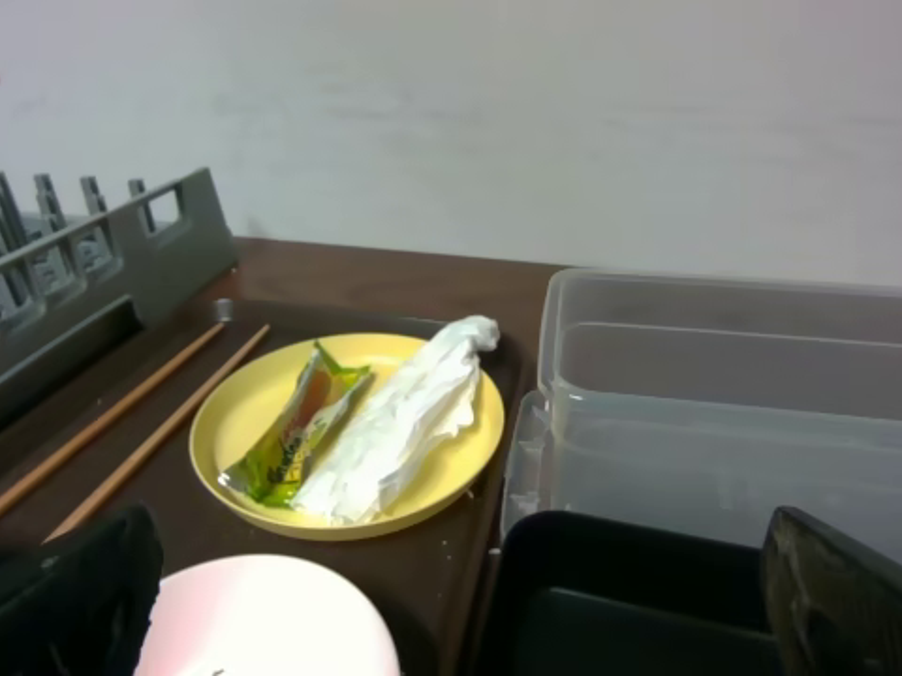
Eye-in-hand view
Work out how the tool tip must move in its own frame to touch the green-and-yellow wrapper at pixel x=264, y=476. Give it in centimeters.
It's 10.6 centimeters to the left, 14.0 centimeters down and 20.3 centimeters forward in the gripper's frame.
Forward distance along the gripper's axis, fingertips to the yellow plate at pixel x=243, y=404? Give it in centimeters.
26.9 centimeters forward.
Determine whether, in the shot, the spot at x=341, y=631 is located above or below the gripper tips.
The spot at x=341, y=631 appears below the gripper tips in the shot.
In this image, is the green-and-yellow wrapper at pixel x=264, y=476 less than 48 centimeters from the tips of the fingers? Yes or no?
Yes
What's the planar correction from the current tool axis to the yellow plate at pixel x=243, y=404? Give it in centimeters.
To line the gripper up with the yellow plate at pixel x=243, y=404 in its own frame, it should move 13.8 centimeters to the left and 13.4 centimeters down.
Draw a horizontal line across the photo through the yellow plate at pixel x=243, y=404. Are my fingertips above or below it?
The fingertips appear below the yellow plate at pixel x=243, y=404 in the photo.
